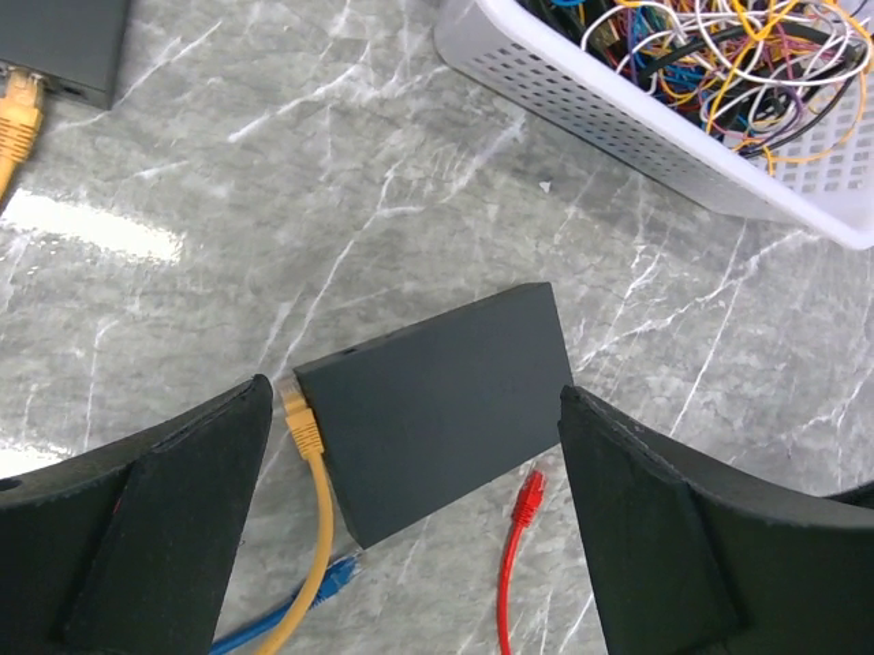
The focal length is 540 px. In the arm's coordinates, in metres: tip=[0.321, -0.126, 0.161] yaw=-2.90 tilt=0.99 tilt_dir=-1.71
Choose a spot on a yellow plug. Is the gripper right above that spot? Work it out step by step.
Yellow plug: at (301, 423)
Spot straight below the gripper: (284, 364)
Offset right in the picture ≈ 0.003 m
Offset up in the picture ≈ -0.027 m
Picture right, in the arm's axes = (cos(yaw), sin(yaw)) = (cos(-2.90), sin(-2.90)) = (-0.971, -0.239)
Picture up, in the arm's axes = (-sin(yaw), cos(yaw)) = (0.239, -0.971)
Move = offset right × picture right + offset up × picture up = 0.003 × (-0.971, -0.239) + (-0.027) × (0.239, -0.971) = (-0.009, 0.026) m
New position = tip + move = (0.321, -0.126) + (-0.009, 0.026) = (0.312, -0.100) m
Length of the move = √((-0.009)² + 0.026²) = 0.028 m
Lined up (within 0.02 m)? 0.028 ≥ 0.02, so no
